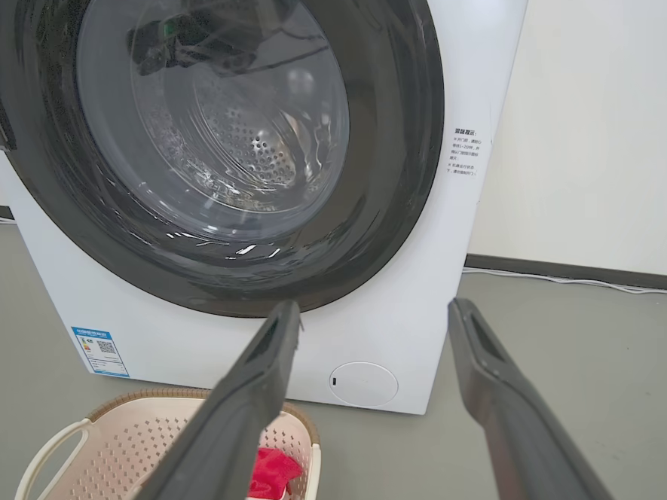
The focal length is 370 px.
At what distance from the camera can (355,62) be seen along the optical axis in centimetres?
34.2

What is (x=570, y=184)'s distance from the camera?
825 mm

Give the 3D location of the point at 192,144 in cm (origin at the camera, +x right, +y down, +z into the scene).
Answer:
(-17.1, -13.0, 47.0)

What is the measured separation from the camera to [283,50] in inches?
15.20

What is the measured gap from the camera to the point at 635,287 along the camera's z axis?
3.003 ft

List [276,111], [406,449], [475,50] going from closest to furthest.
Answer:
[475,50], [276,111], [406,449]

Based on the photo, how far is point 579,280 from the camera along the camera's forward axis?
3.086ft

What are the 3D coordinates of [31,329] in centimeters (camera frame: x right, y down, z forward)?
(-64.1, 16.9, 83.3)

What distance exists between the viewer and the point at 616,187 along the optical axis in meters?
0.807

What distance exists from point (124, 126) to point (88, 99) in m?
0.043

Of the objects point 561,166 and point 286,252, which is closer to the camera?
point 286,252

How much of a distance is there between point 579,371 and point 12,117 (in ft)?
3.164

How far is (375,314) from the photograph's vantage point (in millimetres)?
507

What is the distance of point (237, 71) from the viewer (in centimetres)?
41.2

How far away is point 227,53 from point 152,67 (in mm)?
91

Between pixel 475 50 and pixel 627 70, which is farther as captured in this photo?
pixel 627 70

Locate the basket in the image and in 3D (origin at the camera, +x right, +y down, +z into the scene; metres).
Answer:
(134, 444), at (-0.265, 0.261, 0.518)

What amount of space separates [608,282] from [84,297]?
1163 mm
